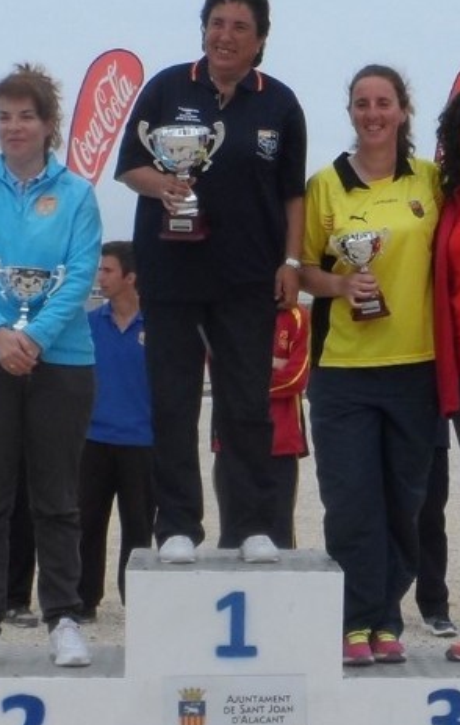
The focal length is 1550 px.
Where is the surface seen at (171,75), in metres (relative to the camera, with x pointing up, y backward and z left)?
(0.89, -4.90, 0.18)

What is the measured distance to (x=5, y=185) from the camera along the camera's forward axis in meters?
5.04

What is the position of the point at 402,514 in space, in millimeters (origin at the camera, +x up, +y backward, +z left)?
(-494, -5035, -563)

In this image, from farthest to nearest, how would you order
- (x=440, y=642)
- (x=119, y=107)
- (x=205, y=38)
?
(x=119, y=107), (x=440, y=642), (x=205, y=38)

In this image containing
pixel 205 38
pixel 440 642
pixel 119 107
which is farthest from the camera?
pixel 119 107

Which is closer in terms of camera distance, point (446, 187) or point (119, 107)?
point (446, 187)

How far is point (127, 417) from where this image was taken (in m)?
7.48

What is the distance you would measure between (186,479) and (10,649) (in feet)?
2.67

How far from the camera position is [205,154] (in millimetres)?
4697

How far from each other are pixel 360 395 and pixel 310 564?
1.86ft

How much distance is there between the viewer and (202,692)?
457 cm

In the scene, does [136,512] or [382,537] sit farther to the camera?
[136,512]

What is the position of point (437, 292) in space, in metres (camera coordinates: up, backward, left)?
(0.22, -4.88, -0.65)

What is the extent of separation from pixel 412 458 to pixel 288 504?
222 centimetres

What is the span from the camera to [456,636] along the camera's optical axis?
24.3ft

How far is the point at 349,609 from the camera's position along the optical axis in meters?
4.98

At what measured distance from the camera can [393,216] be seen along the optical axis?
16.1 ft

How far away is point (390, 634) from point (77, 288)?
150 centimetres

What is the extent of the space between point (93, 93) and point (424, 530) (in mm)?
8708

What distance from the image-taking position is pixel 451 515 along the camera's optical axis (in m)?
12.3

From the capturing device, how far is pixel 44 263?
4970 millimetres

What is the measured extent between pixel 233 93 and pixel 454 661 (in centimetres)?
193
